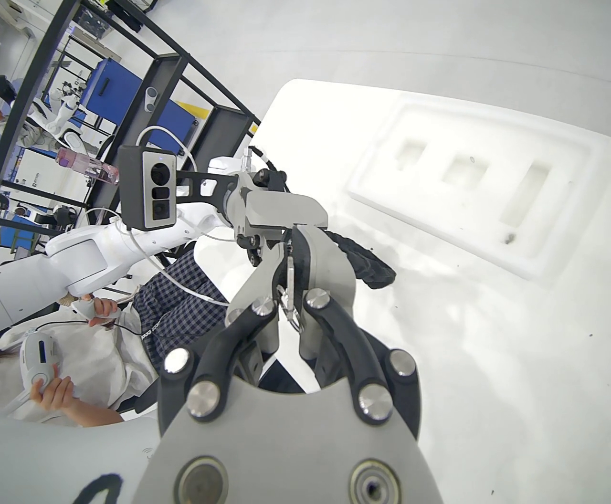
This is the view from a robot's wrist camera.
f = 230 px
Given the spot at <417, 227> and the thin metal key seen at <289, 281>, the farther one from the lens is the spot at <417, 227>.
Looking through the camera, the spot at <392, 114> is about 0.421 meters away.
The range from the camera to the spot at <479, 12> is 1.000 meters.
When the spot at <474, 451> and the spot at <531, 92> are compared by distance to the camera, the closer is the spot at <474, 451>.
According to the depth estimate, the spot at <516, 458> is 0.250 meters from the camera.
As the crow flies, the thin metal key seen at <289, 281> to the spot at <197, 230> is 0.283 meters.
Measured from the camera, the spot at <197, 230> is 0.350 meters away.
